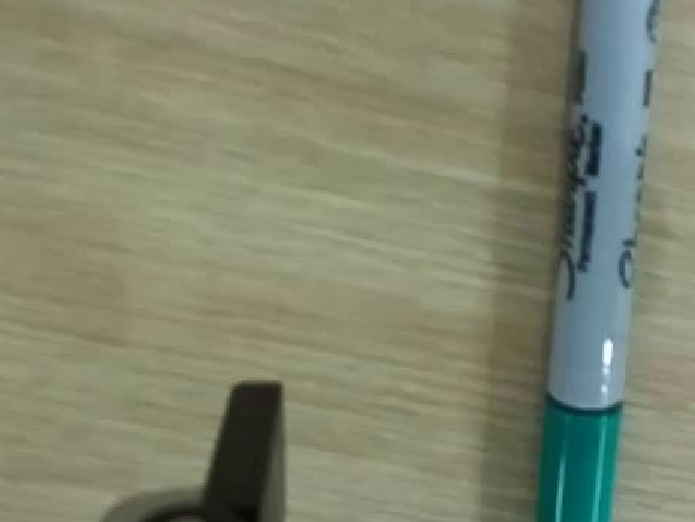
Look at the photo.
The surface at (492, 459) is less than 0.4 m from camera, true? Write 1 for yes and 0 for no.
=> 1
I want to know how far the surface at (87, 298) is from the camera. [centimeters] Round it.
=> 17 cm, roughly.
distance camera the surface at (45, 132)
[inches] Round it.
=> About 6 in.
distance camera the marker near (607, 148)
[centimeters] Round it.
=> 16 cm.
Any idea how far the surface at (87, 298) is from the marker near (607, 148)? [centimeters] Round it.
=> I get 8 cm.
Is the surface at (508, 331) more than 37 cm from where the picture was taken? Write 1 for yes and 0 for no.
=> 0
